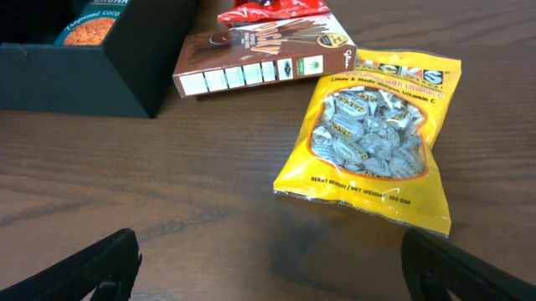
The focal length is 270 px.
Input: Which side of centre would the yellow bag at x=362, y=165 appear on in a copy of this photo wrongly mirrored left-to-right once, right or left?
Output: left
Input: Using clock directions with 12 straight ahead, is the yellow bag at x=362, y=165 nearer 9 o'clock or 3 o'clock for someone behind the camera facing the same way?
Output: 3 o'clock
